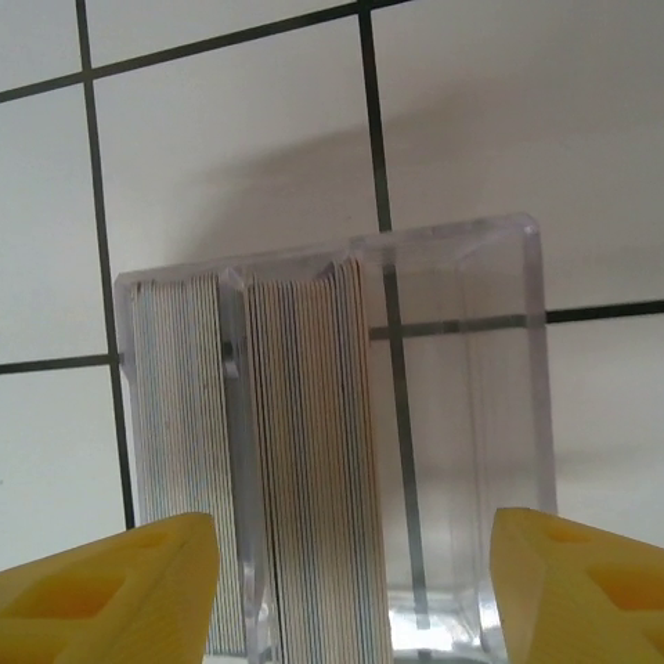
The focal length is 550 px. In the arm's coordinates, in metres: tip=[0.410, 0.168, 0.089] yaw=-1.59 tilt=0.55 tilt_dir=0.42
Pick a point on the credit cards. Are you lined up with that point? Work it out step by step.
Credit cards: pixel (303, 458)
Where the gripper would land: (369, 518)
Offset right in the image ≈ -0.011 m
Offset up in the image ≈ 0.012 m
Image right, in the arm's axes = (cos(yaw), sin(yaw)) = (cos(-1.59), sin(-1.59)) = (-0.019, -1.000)
Image up, in the arm's axes = (-sin(yaw), cos(yaw)) = (1.000, -0.019)
Move = offset right * image right + offset up * image up = -0.011 * (-0.019, -1.000) + 0.012 * (1.000, -0.019) = (0.012, 0.011) m
Goal = tip + move = (0.410, 0.168) + (0.012, 0.011) = (0.422, 0.179) m
Distance to move = sqrt(0.012^2 + 0.011^2) = 0.016 m
Lined up (within 0.02 m)? 0.016 < 0.02, so yes
